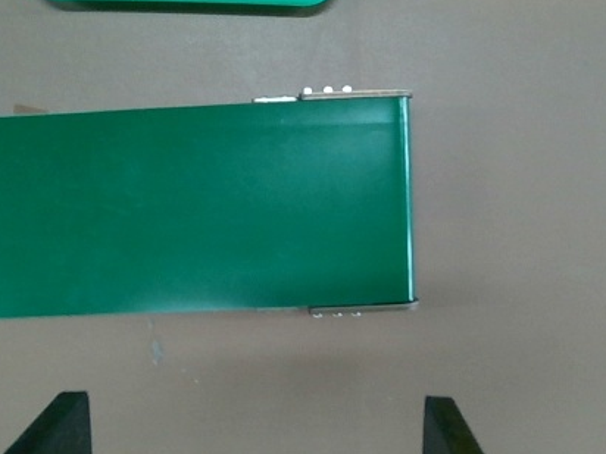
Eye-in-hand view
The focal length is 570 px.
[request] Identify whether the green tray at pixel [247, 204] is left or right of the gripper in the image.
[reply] Left.
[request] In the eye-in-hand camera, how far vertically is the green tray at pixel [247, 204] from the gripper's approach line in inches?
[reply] Up by 1.2 inches.
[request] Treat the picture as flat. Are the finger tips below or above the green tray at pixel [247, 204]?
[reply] Below.
